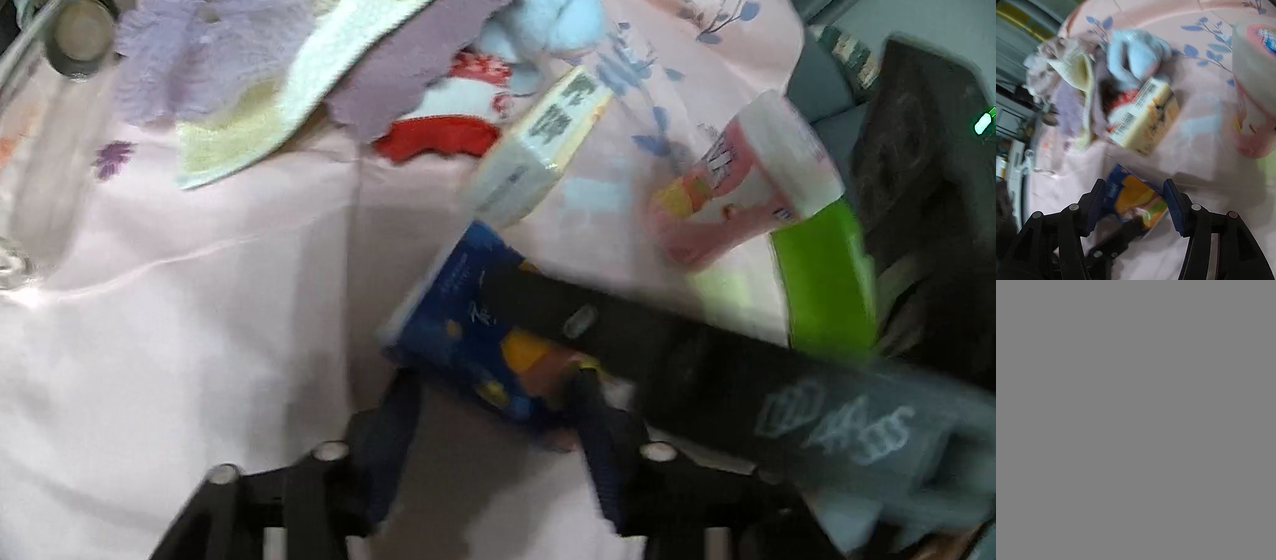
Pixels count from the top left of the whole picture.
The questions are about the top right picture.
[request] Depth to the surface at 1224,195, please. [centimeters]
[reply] 8.9cm
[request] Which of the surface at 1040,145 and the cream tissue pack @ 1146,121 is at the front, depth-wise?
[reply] the cream tissue pack @ 1146,121
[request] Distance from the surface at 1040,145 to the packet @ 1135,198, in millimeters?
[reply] 359mm
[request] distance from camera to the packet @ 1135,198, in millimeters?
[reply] 108mm
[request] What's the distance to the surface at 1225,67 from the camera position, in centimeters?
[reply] 12.6cm
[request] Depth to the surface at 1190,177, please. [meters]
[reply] 0.112m
